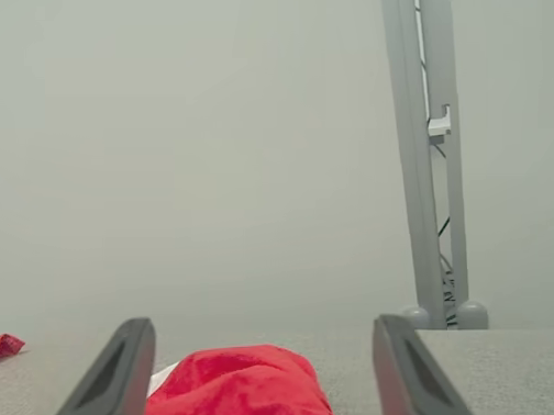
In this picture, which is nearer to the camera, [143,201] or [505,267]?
[505,267]

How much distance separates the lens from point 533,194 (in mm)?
656

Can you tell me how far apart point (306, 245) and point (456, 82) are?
11.06 inches

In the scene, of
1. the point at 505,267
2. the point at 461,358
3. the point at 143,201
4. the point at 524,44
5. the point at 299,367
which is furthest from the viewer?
the point at 143,201

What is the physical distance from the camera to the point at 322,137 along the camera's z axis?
70.2 cm

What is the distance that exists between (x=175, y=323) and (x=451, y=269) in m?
0.433

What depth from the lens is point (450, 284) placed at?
2.408 ft

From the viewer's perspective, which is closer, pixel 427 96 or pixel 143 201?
pixel 427 96

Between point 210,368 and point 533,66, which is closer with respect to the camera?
point 210,368

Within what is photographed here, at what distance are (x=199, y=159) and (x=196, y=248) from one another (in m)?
0.138

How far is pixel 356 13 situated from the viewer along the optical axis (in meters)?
0.640

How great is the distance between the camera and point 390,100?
2.183ft

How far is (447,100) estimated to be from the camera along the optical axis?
2.142 feet

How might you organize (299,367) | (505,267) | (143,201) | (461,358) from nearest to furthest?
(299,367) → (461,358) → (505,267) → (143,201)

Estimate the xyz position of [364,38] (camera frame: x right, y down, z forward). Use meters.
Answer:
(0.101, -0.194, 0.648)

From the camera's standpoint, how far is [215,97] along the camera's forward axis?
722mm

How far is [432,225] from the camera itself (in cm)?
70.5

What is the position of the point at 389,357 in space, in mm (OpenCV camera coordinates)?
(20, 27, 96)

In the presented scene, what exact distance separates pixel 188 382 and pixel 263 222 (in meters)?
0.427

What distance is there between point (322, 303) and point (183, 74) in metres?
0.371

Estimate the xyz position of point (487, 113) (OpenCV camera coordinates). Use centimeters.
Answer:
(24.2, -10.7, 64.2)

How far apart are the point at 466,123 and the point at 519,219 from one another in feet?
0.442

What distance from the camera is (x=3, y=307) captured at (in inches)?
38.66
